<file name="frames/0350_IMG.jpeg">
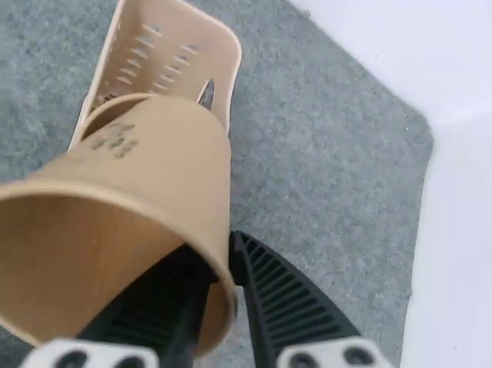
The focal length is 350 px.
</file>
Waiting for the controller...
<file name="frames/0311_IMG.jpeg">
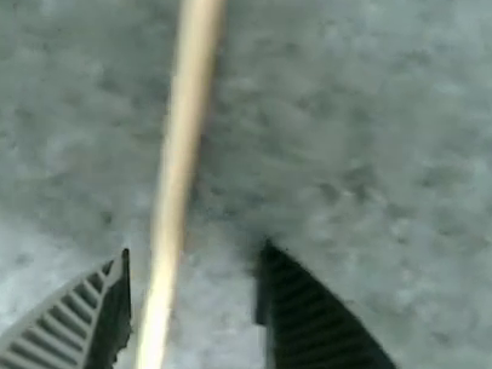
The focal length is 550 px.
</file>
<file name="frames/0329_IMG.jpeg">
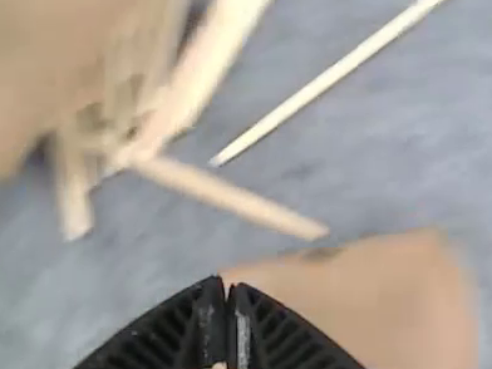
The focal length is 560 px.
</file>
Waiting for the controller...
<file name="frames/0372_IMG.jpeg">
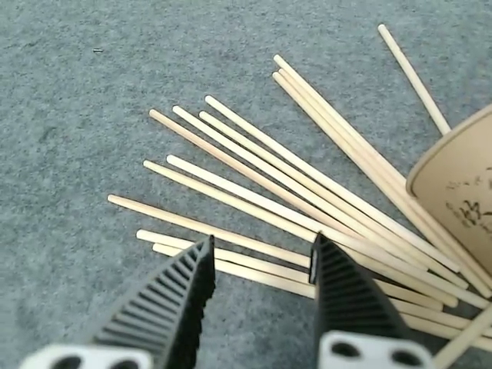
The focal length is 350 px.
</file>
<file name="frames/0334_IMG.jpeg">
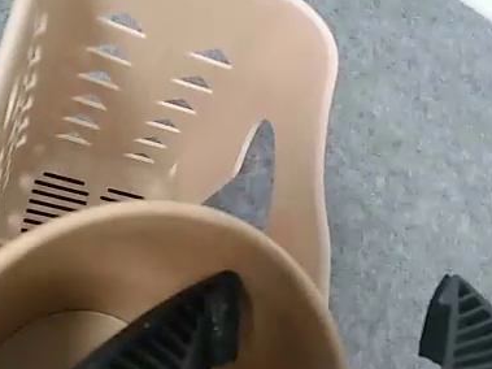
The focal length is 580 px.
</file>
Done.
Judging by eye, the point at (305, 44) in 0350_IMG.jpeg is 480 millimetres from the camera.
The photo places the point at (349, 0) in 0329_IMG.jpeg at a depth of 250 millimetres.
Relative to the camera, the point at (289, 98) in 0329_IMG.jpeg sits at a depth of 245 millimetres.
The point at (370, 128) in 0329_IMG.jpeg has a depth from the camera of 257 millimetres.
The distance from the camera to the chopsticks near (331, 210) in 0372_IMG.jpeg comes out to 195 millimetres.
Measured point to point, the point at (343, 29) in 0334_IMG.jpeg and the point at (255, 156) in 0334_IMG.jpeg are 100 millimetres apart.
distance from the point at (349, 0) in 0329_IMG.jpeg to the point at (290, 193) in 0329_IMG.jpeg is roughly 88 millimetres
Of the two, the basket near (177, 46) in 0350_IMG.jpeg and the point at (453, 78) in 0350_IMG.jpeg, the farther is the point at (453, 78) in 0350_IMG.jpeg.
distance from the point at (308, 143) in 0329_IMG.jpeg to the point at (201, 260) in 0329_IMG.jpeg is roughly 69 millimetres
